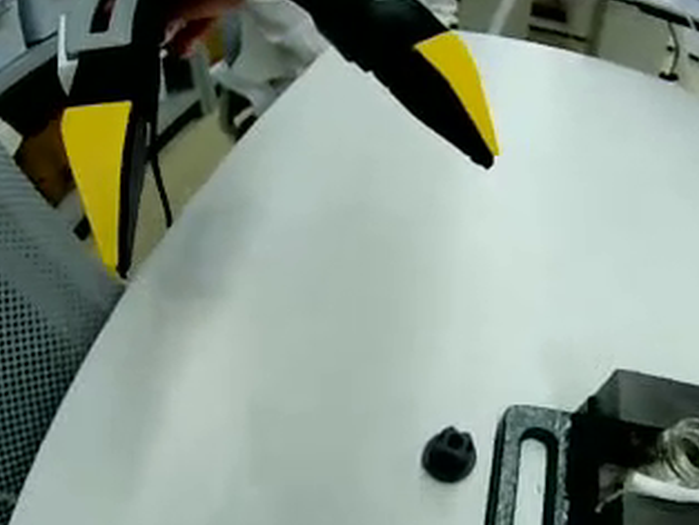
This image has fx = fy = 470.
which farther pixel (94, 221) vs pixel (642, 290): pixel (642, 290)
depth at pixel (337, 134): 31.8 centimeters
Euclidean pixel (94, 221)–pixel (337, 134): 23.0 centimeters
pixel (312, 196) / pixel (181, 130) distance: 183.3 centimeters
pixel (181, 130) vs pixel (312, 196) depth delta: 160.9 centimeters
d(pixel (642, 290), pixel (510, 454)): 12.6 centimeters
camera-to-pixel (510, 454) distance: 14.6 centimeters
